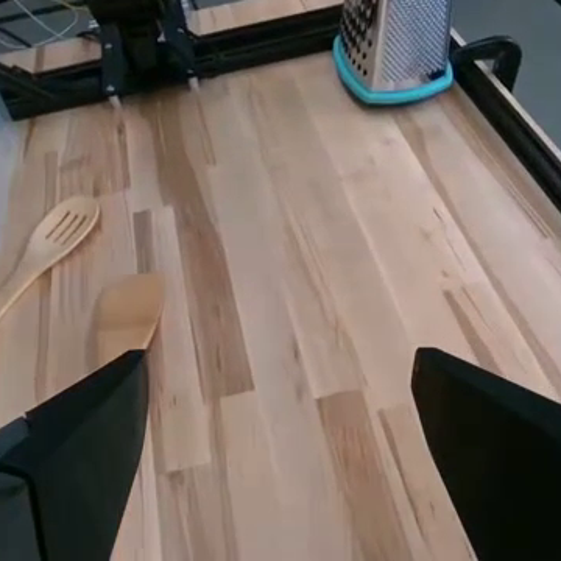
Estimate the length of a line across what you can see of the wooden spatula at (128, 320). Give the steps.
Real span ≈ 6.2 cm
Opposite edges: (94, 320), (158, 320)
Span in pixels = 158 - 94 = 64 px
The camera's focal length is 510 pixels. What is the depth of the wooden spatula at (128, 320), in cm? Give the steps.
Depth = focal length · real span / span in pixels = 510 · 6.2 / 64 = 49.4 cm
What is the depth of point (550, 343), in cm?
40.3
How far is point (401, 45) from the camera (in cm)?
54.3
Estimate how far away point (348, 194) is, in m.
0.53
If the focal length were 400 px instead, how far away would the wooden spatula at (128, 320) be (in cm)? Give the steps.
Depth = focal length · real span / span in pixels = 400 · 6.2 / 64 = 38.8 cm
